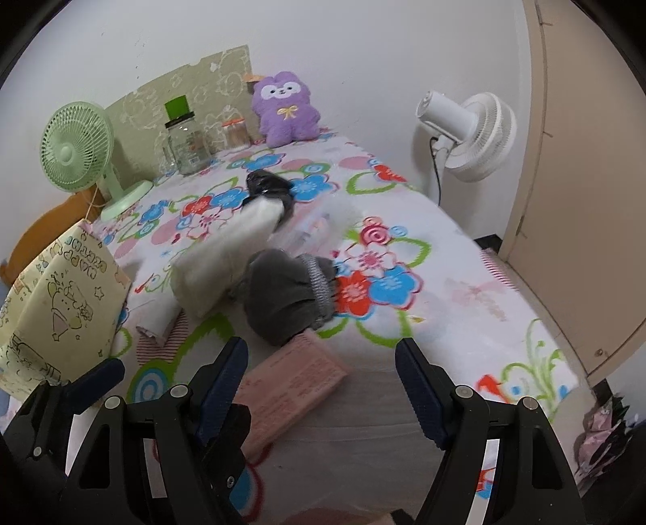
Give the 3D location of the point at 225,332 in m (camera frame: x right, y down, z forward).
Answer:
(-0.068, 0.040, 0.167)

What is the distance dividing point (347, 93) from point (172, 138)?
469 millimetres

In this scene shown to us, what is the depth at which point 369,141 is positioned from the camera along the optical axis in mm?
665

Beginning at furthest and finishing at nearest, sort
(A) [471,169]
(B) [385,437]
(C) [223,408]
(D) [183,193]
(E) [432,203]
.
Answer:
(A) [471,169]
(D) [183,193]
(E) [432,203]
(B) [385,437]
(C) [223,408]

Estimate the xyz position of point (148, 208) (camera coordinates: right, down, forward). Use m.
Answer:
(-0.340, -0.134, 0.393)

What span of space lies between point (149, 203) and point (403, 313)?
0.516 metres

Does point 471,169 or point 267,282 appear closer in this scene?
point 267,282

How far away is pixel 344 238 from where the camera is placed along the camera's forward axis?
0.220 meters

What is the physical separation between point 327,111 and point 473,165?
0.415m

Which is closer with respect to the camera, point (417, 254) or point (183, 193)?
point (417, 254)

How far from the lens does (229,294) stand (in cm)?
18.3

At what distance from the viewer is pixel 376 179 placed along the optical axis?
29.7 cm

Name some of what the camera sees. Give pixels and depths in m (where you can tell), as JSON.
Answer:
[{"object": "door", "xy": [586, 182]}, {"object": "grey knitted glove", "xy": [289, 295], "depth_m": 0.134}, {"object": "pink flat packet", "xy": [291, 388], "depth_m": 0.123}]

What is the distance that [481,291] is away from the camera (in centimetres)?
15.6

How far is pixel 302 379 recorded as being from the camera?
4.98 inches

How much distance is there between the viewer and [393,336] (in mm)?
146

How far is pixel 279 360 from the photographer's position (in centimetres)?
13.6

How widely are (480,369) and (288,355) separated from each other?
115 millimetres
